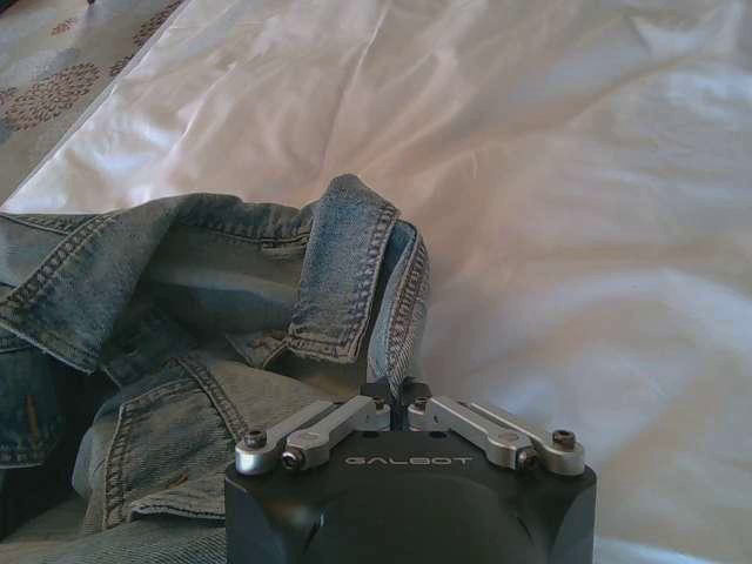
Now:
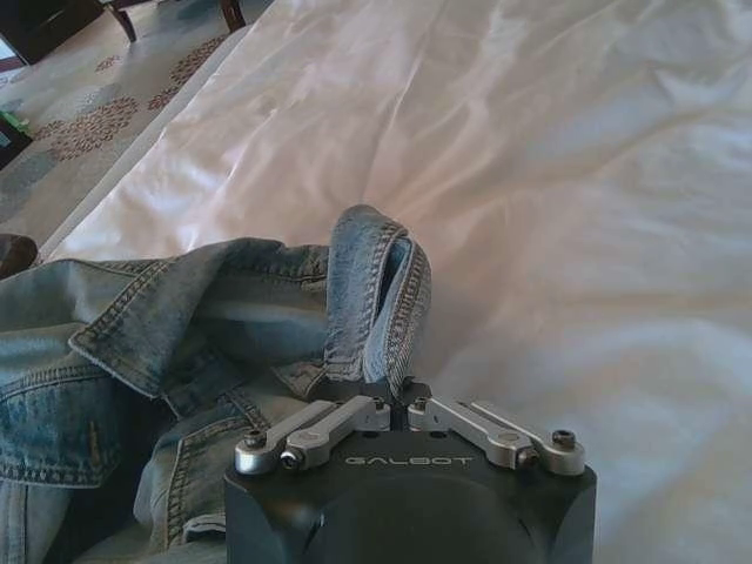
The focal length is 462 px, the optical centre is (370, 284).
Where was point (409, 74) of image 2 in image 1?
[376, 24]
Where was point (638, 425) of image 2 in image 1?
[608, 380]
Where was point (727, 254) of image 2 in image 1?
[702, 202]
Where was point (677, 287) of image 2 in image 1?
[650, 237]
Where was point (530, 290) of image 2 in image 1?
[499, 244]
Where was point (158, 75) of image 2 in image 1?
[119, 40]
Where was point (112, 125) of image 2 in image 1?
[71, 92]
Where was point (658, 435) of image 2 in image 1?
[628, 389]
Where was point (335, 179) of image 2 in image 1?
[296, 134]
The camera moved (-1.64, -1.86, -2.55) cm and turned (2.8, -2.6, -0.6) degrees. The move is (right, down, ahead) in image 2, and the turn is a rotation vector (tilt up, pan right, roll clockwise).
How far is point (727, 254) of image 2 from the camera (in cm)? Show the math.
Same point in image 1: (702, 202)
Lens distortion: small
With the camera's turn undone = (702, 202) rotated by (-2.8, 2.6, 0.6) degrees = (733, 226)
Parallax in y = 226 - 254 = -28 px
Pixels from centre = 226 - 284 = -58 px
Depth = (focal length × move down - pixels from centre × move ahead) / parallax = (462 × (-1.86) - (-58) × (-2.55)) / (-28) = (-859.32 - 147.9) / (-28) = -1007.22 / (-28) = 36.0 cm
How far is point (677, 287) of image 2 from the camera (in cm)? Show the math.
Same point in image 1: (650, 237)
Lens distortion: small
With the camera's turn undone = (650, 237) rotated by (-2.8, 2.6, 0.6) degrees = (679, 262)
Parallax in y = 262 - 287 = -25 px
Pixels from centre = 262 - 284 = -22 px
Depth = (focal length × move down - pixels from centre × move ahead) / parallax = (462 × (-1.86) - (-22) × (-2.55)) / (-25) = (-859.32 - 56.1) / (-25) = -915.42 / (-25) = 36.6 cm
